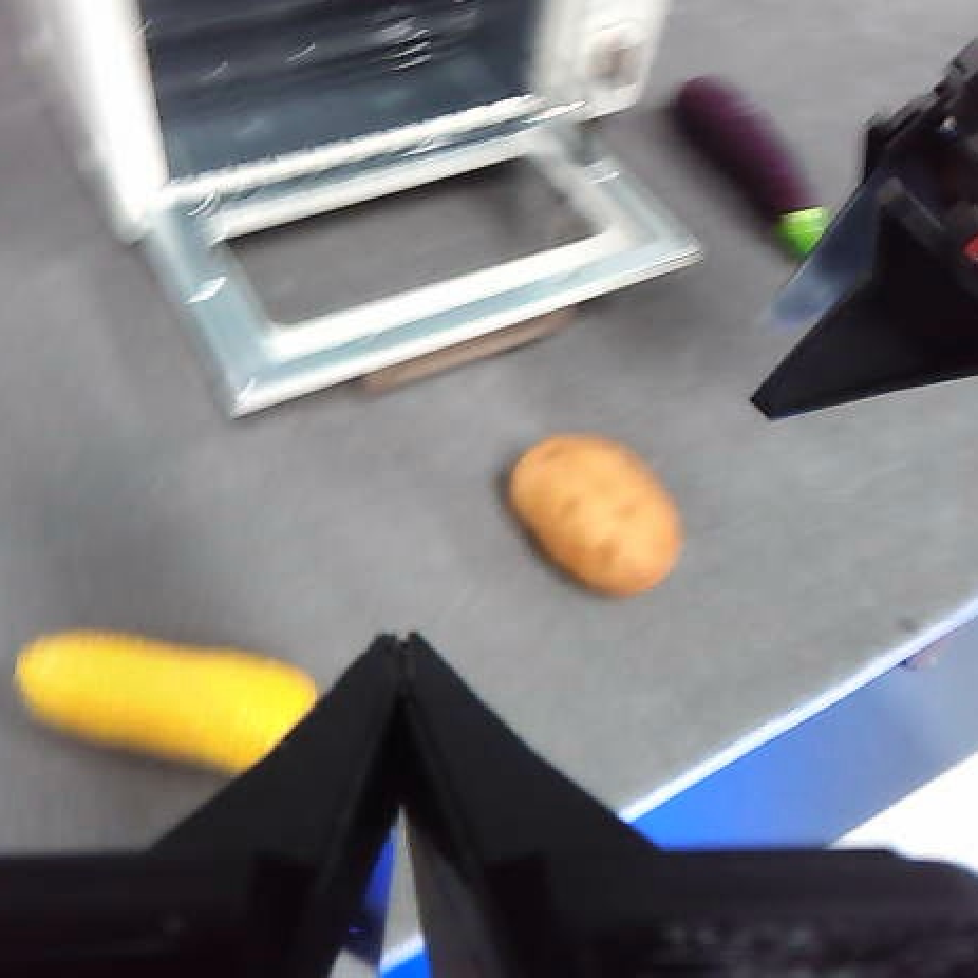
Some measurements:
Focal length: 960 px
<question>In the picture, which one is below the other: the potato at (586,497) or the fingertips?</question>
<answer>the fingertips</answer>
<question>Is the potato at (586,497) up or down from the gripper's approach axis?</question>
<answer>down</answer>
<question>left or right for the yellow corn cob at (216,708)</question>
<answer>left</answer>
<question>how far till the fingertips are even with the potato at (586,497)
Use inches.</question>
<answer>13.1 in</answer>
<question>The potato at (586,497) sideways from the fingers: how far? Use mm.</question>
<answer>91 mm right</answer>
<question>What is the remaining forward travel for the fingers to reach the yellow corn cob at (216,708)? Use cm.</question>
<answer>22.9 cm</answer>
